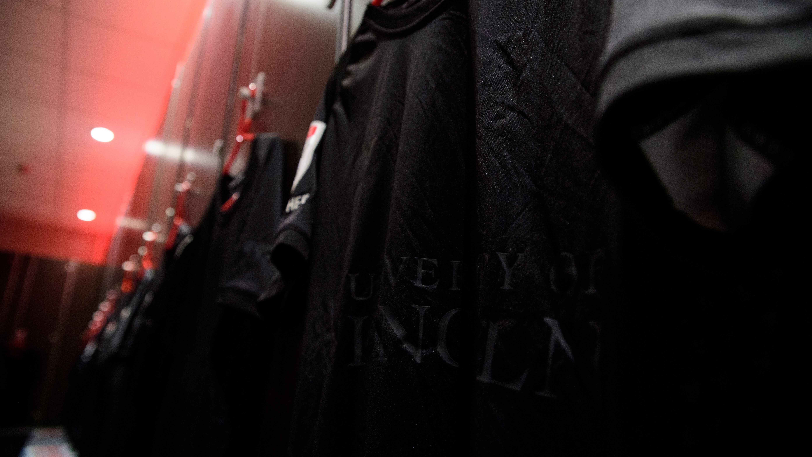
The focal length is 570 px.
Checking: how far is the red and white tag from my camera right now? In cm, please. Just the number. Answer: 55
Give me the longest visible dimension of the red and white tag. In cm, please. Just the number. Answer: 7
